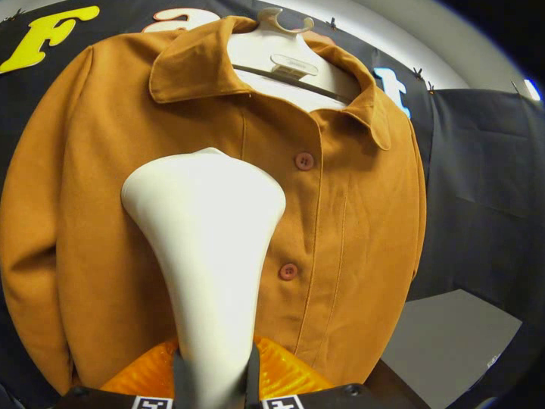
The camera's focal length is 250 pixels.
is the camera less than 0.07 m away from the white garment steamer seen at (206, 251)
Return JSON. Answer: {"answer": false}
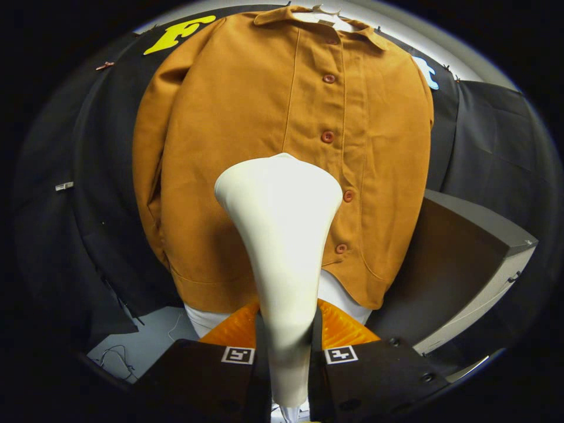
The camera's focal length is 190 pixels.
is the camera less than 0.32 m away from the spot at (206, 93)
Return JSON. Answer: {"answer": true}
